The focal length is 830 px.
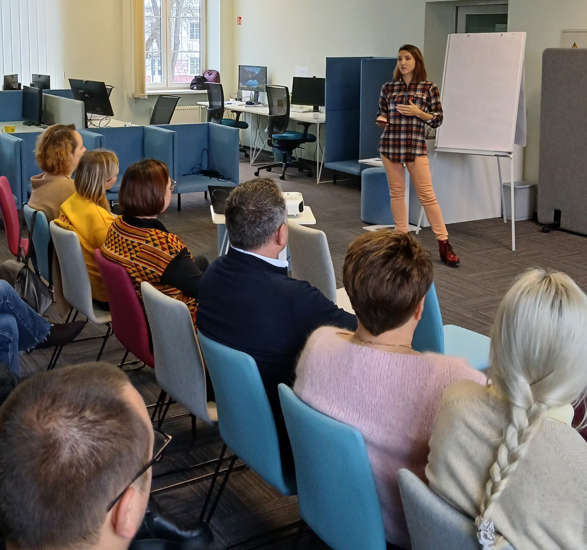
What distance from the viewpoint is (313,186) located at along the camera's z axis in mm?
9296

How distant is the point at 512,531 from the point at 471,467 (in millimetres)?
129

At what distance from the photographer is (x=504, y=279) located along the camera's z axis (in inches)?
223

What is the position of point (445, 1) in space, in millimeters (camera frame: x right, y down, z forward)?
(1486, -2687, 8268)

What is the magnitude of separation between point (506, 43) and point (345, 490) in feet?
18.7

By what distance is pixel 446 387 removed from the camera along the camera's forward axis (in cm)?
167

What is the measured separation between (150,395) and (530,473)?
8.34ft

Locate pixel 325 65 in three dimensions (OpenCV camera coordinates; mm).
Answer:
(358, -2340, 9340)

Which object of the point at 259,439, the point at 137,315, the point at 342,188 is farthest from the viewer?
the point at 342,188

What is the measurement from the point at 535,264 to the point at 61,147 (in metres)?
3.48

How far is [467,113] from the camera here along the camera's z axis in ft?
22.6

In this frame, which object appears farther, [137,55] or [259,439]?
[137,55]

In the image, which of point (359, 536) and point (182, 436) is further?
point (182, 436)

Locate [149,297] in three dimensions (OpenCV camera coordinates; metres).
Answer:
(-0.44, 0.07, 2.53)

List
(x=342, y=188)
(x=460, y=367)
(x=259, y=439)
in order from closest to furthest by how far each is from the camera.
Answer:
1. (x=460, y=367)
2. (x=259, y=439)
3. (x=342, y=188)

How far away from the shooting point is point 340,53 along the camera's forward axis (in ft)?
32.1

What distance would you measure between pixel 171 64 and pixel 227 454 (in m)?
9.51

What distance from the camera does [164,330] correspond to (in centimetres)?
256

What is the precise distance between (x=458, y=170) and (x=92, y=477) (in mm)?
6613

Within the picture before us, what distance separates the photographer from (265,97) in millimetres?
11105

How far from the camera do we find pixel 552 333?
142cm

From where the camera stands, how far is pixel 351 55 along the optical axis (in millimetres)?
9602

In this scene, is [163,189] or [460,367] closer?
[460,367]
